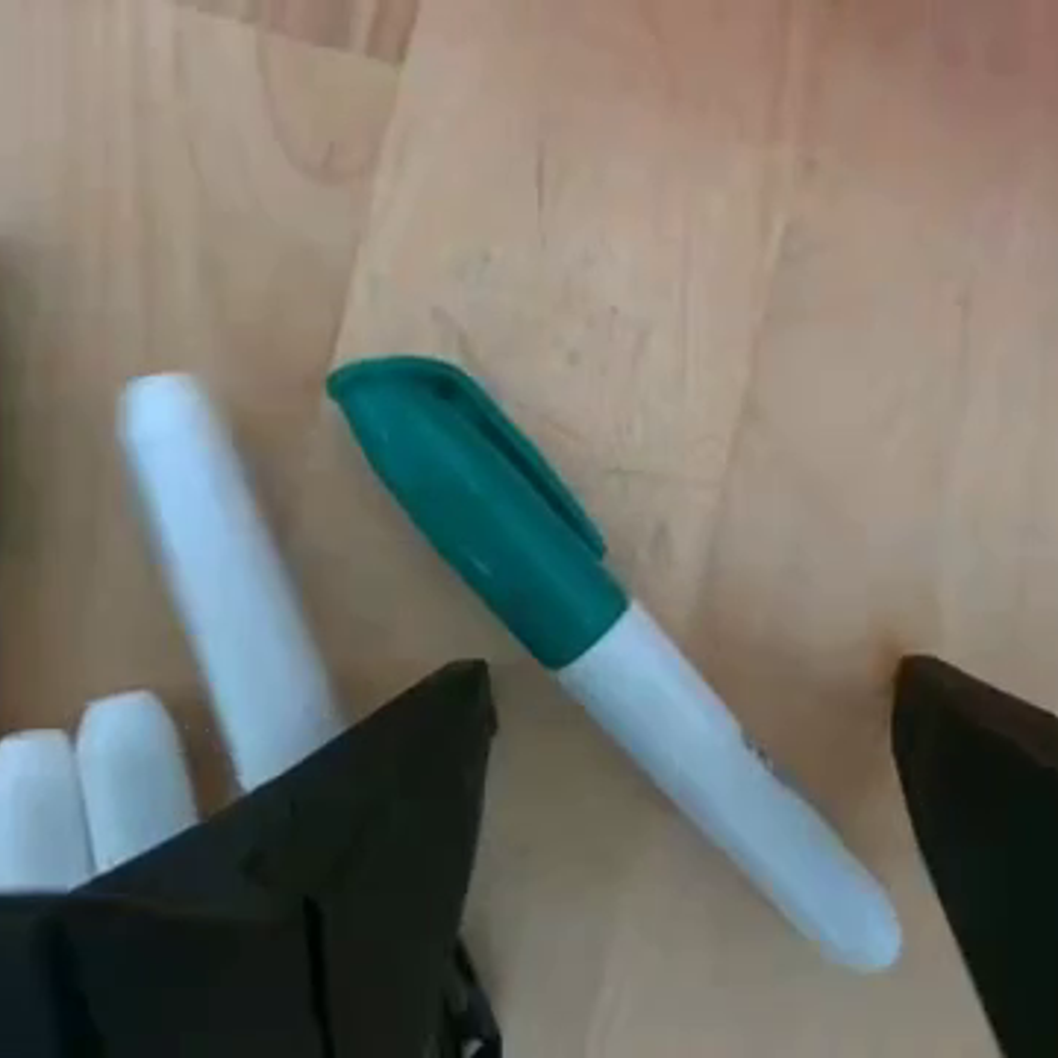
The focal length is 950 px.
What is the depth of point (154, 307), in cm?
9.9
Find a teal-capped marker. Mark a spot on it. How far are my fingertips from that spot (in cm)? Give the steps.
Where the fingertips would meet: pixel (682, 696), depth ~ 10.9 cm
Teal-capped marker: pixel (601, 653), depth ~ 9.6 cm
Ahead = object depth - fingertip depth = 9.6 - 10.9 = -1.3 cm
Right of the fingertips ~ -0.9 cm
Down from the fingertips ~ -0.6 cm
Straight-line distance = sqrt(ahead**2 + right**2 + down**2) = sqrt((-1.3)**2 + (-0.9)**2 + (-0.6)**2) = 1.7 cm
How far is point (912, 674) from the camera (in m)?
0.101
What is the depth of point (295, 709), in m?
0.097
